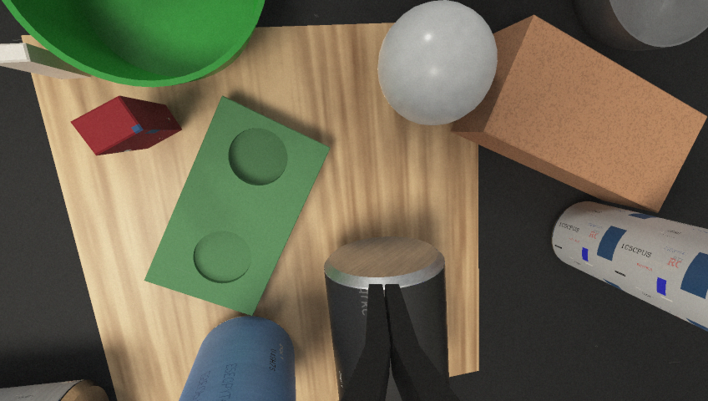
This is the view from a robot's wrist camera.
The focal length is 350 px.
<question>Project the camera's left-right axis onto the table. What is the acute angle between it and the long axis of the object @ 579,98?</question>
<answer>Approximately 22°.</answer>
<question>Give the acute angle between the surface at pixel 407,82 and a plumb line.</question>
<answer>Approximately 39°.</answer>
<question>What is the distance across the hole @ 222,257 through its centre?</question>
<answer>Approximately 3 cm.</answer>
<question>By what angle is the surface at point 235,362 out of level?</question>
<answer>Approximately 90°.</answer>
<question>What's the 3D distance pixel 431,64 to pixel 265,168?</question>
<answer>Approximately 11 cm.</answer>
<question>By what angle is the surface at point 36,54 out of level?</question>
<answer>Approximately 90°.</answer>
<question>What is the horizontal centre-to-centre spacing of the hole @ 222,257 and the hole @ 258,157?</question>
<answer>Approximately 7 cm.</answer>
